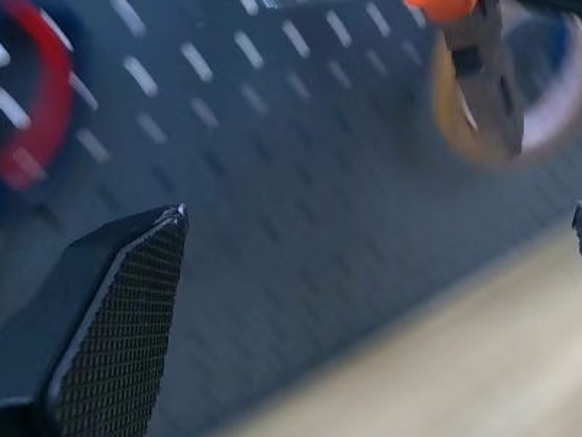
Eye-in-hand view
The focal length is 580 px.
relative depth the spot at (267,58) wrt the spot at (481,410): -10.3 cm
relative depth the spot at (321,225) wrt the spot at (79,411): 25.2 cm
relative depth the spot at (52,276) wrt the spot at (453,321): -33.5 cm
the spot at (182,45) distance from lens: 22.6 cm
